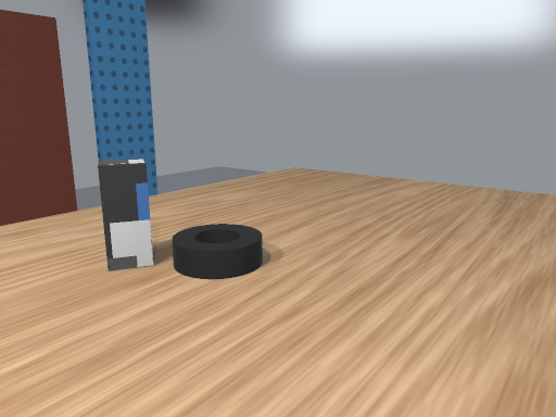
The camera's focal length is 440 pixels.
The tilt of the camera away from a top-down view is 76°.
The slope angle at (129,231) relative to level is 90°.
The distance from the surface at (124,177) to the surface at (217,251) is 8 cm.
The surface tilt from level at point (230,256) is 90°.
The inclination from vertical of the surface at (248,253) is 0°.
